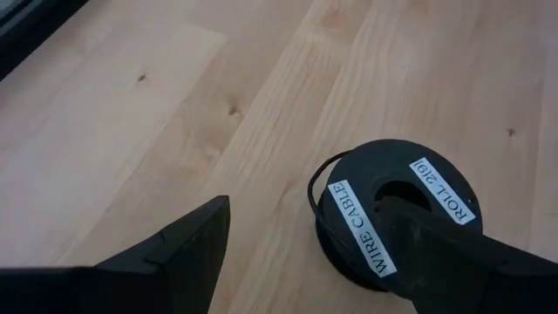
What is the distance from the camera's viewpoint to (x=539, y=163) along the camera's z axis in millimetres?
168

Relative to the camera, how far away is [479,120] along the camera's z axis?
181 millimetres

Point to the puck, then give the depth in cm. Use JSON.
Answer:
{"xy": [373, 166], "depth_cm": 13.7}

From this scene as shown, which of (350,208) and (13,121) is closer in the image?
(350,208)

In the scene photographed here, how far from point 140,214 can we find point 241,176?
6.0 cm

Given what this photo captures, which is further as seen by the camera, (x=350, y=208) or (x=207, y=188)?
(x=207, y=188)

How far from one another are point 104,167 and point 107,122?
0.033m

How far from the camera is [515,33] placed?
0.693 ft

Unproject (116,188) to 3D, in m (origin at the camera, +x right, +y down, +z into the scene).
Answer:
(-0.097, 0.017, 0.165)

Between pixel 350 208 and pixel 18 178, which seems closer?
pixel 350 208

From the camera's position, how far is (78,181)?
0.168 meters

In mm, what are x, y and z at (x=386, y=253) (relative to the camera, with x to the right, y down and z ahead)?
(44, 39, 118)

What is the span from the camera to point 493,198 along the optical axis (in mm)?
160

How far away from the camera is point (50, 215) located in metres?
0.159

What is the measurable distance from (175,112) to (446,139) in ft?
0.574

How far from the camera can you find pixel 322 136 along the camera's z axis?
0.582ft

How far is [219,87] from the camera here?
0.637ft

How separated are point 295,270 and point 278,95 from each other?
4.37 inches
